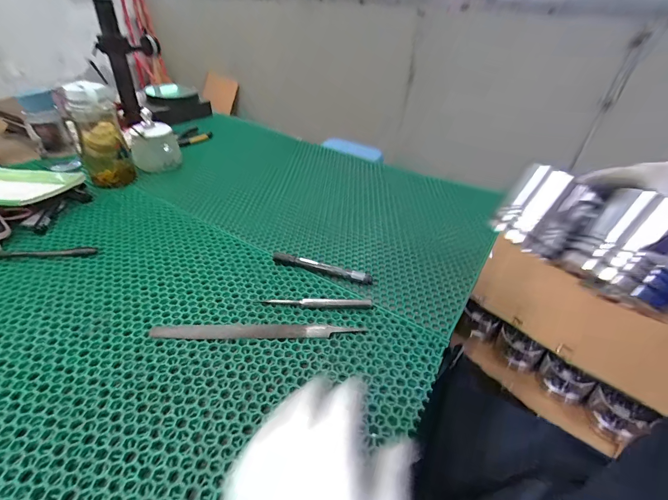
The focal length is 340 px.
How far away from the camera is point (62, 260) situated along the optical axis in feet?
1.56

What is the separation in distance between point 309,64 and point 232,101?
0.88 meters

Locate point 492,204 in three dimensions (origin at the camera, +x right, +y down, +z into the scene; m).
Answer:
(0.367, -0.106, 0.782)

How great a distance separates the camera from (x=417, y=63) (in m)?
1.34

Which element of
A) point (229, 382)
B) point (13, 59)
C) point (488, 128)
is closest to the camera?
point (229, 382)

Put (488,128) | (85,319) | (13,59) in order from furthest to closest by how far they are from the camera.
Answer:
(13,59) → (488,128) → (85,319)

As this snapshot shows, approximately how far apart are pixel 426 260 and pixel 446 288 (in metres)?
0.06

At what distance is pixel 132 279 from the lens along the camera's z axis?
1.497ft

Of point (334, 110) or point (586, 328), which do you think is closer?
point (586, 328)

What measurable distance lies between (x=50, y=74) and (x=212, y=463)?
107.05 inches

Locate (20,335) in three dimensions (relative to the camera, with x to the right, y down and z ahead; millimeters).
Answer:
(-344, 94, 375)

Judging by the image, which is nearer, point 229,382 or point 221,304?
point 229,382

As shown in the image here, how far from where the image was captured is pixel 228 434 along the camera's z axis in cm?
30.5

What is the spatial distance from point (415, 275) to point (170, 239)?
383 millimetres

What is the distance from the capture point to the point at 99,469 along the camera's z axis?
0.28 m

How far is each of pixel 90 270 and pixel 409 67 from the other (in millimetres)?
1324

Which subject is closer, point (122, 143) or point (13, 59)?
point (122, 143)

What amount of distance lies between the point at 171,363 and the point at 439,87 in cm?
147.3

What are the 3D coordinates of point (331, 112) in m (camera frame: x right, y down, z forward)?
(-0.017, -0.817, 2.007)

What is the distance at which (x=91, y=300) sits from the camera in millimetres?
421

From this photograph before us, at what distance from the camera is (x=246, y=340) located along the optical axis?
15.10 inches

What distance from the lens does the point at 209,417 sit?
0.32 metres

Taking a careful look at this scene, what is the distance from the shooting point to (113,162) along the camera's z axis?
0.66 meters
